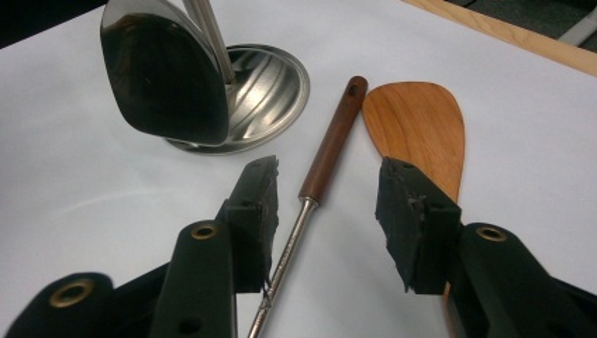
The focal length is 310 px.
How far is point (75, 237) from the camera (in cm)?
22.5
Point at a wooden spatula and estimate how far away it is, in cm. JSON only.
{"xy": [418, 127], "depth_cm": 23.5}
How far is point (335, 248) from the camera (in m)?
0.20
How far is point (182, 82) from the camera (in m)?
0.19
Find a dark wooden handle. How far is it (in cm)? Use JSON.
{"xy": [328, 148], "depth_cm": 22.4}
